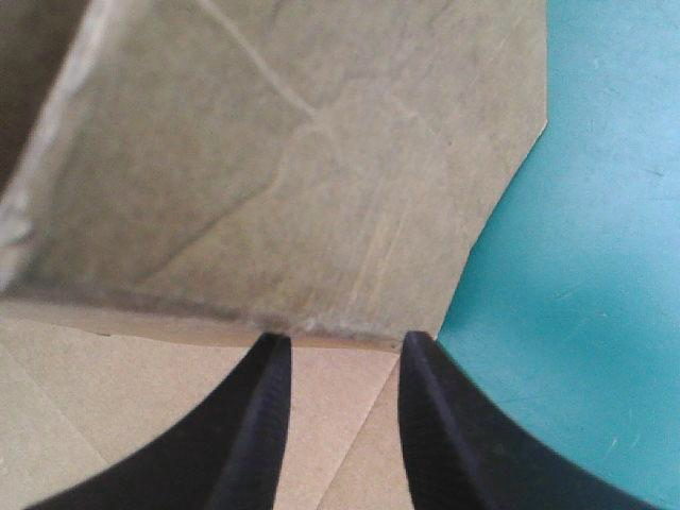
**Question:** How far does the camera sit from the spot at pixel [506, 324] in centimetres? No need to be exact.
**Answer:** From the lens, the spot at pixel [506, 324] is about 21 cm away.

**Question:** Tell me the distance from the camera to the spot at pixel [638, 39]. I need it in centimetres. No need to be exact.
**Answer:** The spot at pixel [638, 39] sits 20 cm from the camera.

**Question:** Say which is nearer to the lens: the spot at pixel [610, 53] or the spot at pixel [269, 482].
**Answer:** Of the spot at pixel [610, 53] and the spot at pixel [269, 482], the lower depth value goes to the spot at pixel [269, 482].

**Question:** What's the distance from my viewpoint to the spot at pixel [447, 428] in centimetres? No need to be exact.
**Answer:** The estimated depth of the spot at pixel [447, 428] from the camera is 8 cm.

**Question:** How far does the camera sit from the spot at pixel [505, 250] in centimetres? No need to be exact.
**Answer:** The spot at pixel [505, 250] lies at roughly 21 cm from the camera.

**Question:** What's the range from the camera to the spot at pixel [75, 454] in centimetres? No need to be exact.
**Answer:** The z-distance from the camera to the spot at pixel [75, 454] is 32 cm.

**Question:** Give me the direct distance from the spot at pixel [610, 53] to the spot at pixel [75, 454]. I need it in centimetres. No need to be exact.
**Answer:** The spot at pixel [610, 53] and the spot at pixel [75, 454] sit about 35 cm from each other.

